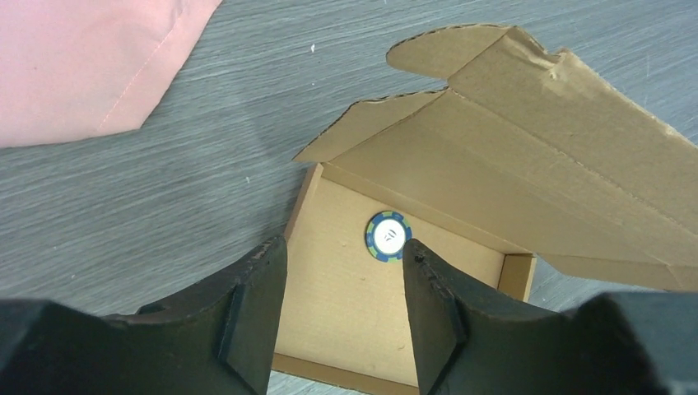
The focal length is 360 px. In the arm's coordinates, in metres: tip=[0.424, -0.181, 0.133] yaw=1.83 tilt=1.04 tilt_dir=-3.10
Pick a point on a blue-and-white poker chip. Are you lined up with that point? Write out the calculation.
Blue-and-white poker chip: pixel (388, 235)
Spot straight below the gripper: (290, 243)
Offset right in the image ≈ 0.075 m
Offset up in the image ≈ 0.006 m
Image right, in the arm's axes = (cos(yaw), sin(yaw)) = (cos(1.83), sin(1.83)) = (-0.256, 0.967)
Image up, in the arm's axes = (-sin(yaw), cos(yaw)) = (-0.967, -0.256)
Move = offset right × image right + offset up × image up = 0.075 × (-0.256, 0.967) + 0.006 × (-0.967, -0.256) = (-0.025, 0.071) m
Target = tip + move = (0.424, -0.181) + (-0.025, 0.071) = (0.399, -0.110) m
Length of the move = √((-0.025)² + 0.071²) = 0.075 m
Lined up (within 0.02 m)? 0.075 ≥ 0.02, so no
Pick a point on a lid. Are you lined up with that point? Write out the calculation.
Lid: pixel (527, 156)
Spot straight below the gripper: (290, 243)
Offset right in the image ≈ 0.061 m
Offset up in the image ≈ 0.032 m
Image right, in the arm's axes = (cos(yaw), sin(yaw)) = (cos(1.83), sin(1.83)) = (-0.256, 0.967)
Image up, in the arm's axes = (-sin(yaw), cos(yaw)) = (-0.967, -0.256)
Move = offset right × image right + offset up × image up = 0.061 × (-0.256, 0.967) + 0.032 × (-0.967, -0.256) = (-0.047, 0.051) m
Target = tip + move = (0.424, -0.181) + (-0.047, 0.051) = (0.377, -0.130) m
Length of the move = √((-0.047)² + 0.051²) = 0.069 m
Lined up (within 0.02 m)? 0.069 ≥ 0.02, so no
